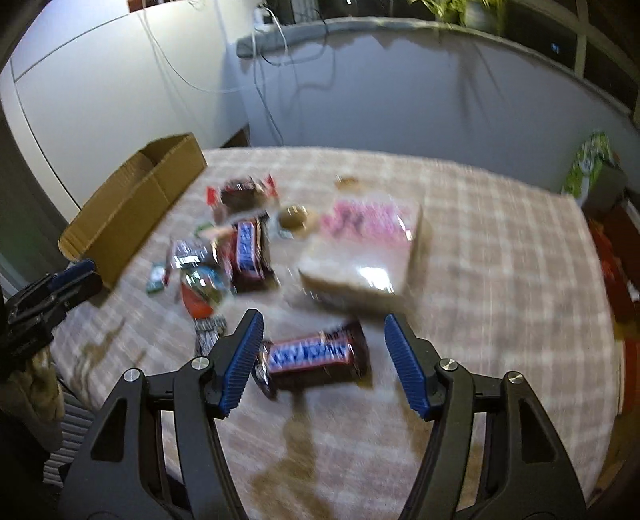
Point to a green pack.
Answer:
(589, 164)

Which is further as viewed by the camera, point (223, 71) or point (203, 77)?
point (223, 71)

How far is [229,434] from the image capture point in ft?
0.432

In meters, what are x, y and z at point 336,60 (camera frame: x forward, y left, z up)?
(0.528, -0.040, 0.530)

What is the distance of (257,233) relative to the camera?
0.732 feet

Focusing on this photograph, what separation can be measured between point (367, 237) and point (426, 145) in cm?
62.4

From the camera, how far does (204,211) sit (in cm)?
28.6

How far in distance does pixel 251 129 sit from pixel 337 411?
912 millimetres

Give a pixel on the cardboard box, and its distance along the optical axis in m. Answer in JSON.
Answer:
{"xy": [120, 224], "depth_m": 0.224}

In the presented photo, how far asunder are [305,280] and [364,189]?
0.301ft

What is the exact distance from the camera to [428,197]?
0.247 m

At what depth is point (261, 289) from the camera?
8.11 inches

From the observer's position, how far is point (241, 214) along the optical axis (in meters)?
0.270

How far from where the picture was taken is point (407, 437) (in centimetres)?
11.9

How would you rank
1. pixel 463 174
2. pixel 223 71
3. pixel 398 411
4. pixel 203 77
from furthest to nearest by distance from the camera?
pixel 223 71 > pixel 203 77 > pixel 463 174 > pixel 398 411

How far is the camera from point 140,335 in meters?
0.185

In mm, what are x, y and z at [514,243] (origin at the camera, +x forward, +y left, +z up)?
(195, -196, 10)

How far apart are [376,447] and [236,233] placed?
0.705 ft

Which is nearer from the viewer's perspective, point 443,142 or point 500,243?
point 500,243
